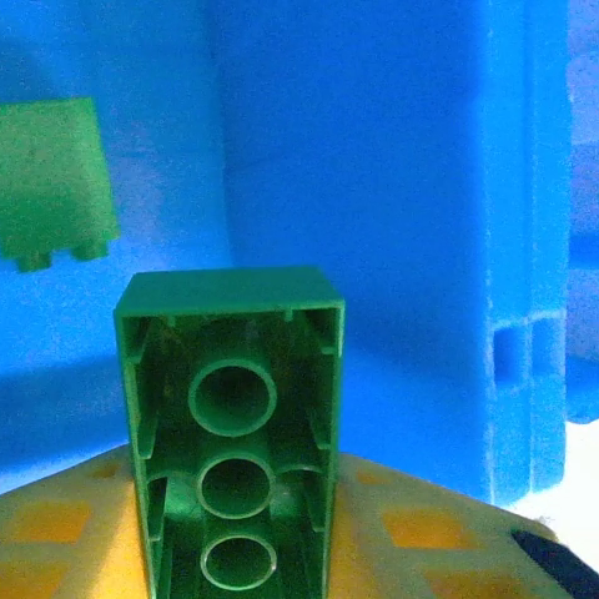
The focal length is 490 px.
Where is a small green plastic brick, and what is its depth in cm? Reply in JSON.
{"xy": [232, 352], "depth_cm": 7.1}
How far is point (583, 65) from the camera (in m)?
0.203
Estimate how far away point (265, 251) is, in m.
0.169
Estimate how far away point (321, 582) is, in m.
0.079
